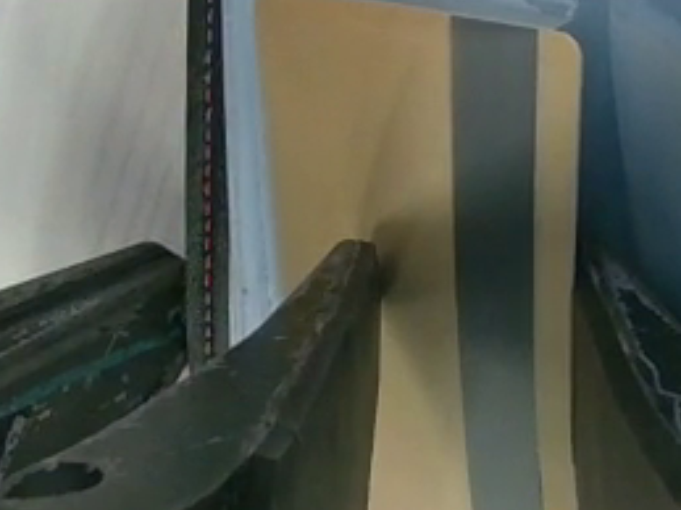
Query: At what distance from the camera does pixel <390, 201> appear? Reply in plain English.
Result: From the lens, pixel <390, 201> is about 148 millimeters away.
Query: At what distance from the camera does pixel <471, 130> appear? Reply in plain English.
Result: From the lens, pixel <471, 130> is about 136 millimeters away.
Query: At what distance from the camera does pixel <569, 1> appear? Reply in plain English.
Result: From the lens, pixel <569, 1> is about 124 millimeters away.
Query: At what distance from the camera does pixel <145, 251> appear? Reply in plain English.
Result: From the lens, pixel <145, 251> is about 187 millimeters away.
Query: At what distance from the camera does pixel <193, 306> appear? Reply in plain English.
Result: From the lens, pixel <193, 306> is about 183 millimeters away.
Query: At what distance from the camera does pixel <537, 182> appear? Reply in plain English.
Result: From the lens, pixel <537, 182> is about 132 millimeters away.
